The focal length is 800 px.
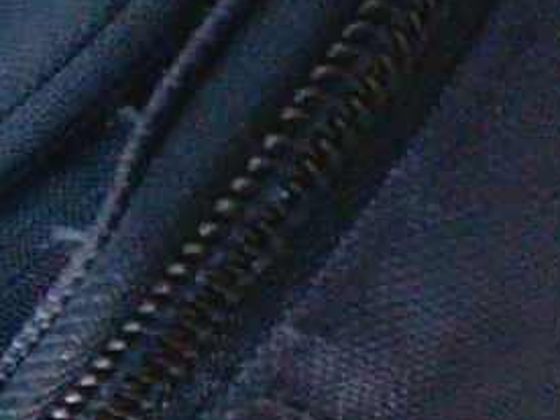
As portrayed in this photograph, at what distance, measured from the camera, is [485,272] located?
0.257ft

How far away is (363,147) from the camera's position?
0.077 meters

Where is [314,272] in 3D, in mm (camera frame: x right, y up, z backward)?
(3, -6, -76)

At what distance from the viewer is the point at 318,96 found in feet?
0.248

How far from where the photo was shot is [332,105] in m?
0.076

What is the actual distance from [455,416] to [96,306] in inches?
1.46

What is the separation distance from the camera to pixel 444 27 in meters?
0.078

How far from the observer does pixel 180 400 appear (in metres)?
0.078

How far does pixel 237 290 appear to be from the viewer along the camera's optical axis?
0.248 feet

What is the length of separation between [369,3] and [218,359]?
0.119 feet

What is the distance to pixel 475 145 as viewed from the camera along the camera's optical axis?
7.8 cm

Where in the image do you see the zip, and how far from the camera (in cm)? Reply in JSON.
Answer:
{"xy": [198, 282], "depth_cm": 7.5}

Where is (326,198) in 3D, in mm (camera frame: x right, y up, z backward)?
(5, 1, -76)
